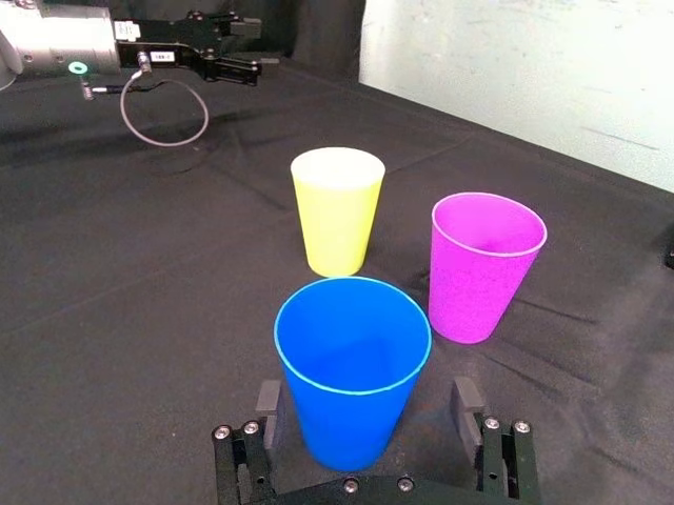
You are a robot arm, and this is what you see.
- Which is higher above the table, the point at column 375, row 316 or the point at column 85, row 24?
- the point at column 85, row 24
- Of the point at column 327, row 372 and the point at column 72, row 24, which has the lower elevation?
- the point at column 327, row 372
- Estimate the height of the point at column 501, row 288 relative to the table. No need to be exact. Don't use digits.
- six centimetres
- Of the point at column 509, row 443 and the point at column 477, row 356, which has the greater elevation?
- the point at column 509, row 443
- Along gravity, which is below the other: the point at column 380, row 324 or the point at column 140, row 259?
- the point at column 140, row 259
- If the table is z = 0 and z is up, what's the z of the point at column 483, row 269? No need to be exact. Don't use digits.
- seven centimetres
